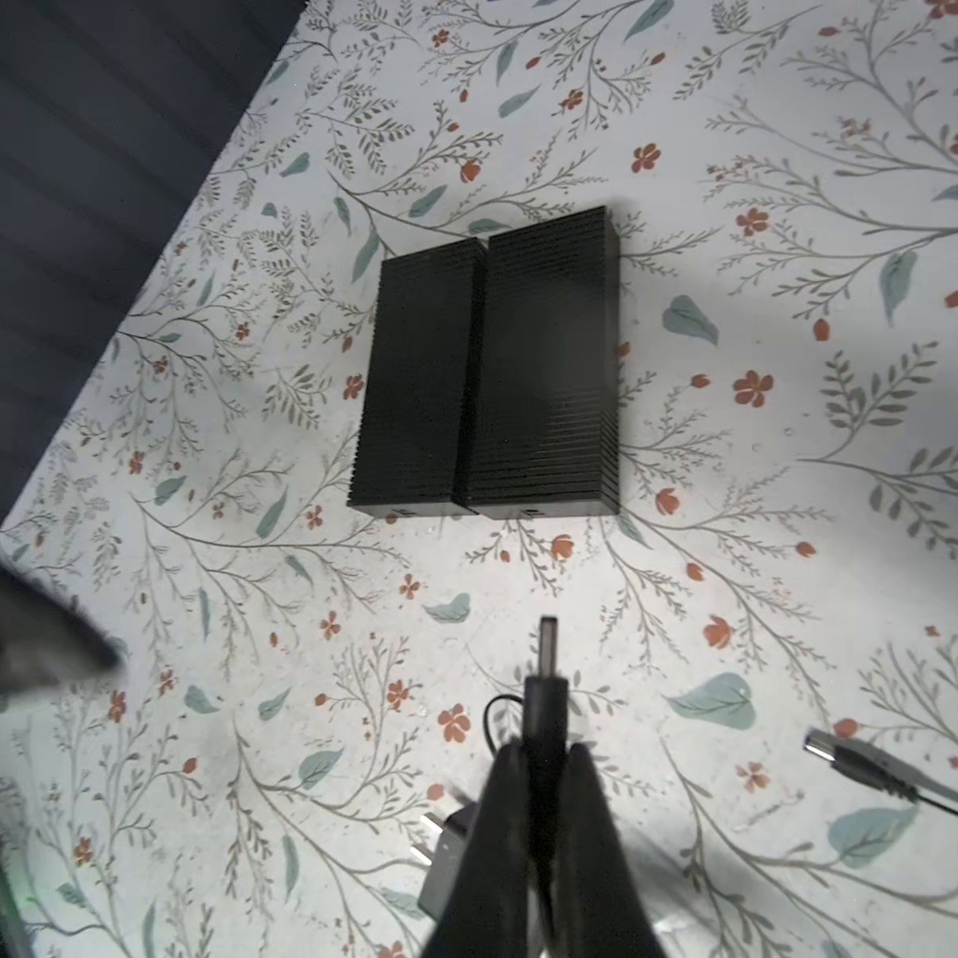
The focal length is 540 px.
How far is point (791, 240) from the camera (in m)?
0.250
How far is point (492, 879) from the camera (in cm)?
6.5
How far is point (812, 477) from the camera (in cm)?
22.1
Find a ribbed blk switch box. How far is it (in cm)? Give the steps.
Position in the image: (416, 417)
Endpoints: (409, 515), (425, 250)
Apparent size = √((425 − 409)² + (515 − 250)²) = 265 px
Actual size ≈ 14.1 cm
Depth = focal length × actual size ÷ apparent size = 540 × 14.1 ÷ 265 = 28.7 cm
